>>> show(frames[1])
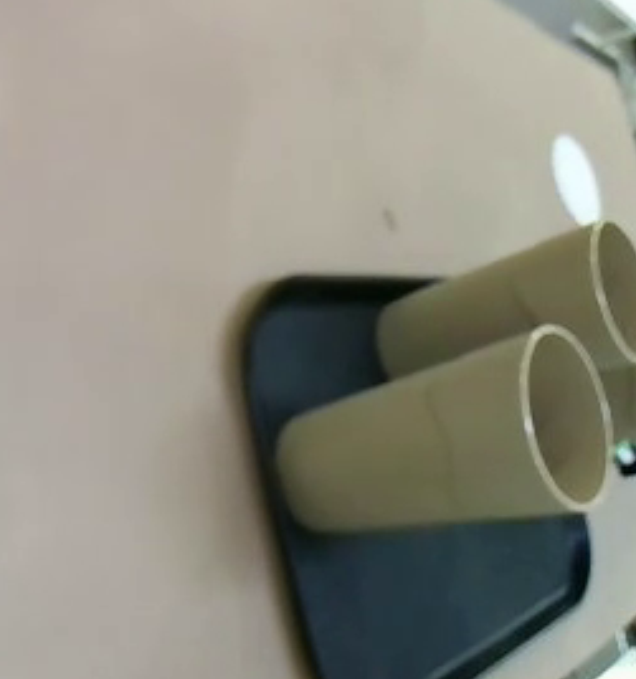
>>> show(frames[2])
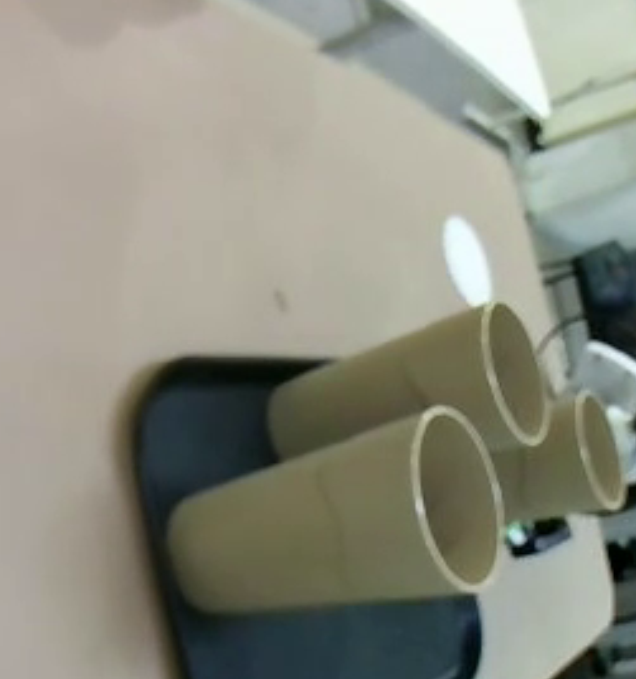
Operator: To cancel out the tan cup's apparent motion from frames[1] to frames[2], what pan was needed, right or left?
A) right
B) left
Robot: B
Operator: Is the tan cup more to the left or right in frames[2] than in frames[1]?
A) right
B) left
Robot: B
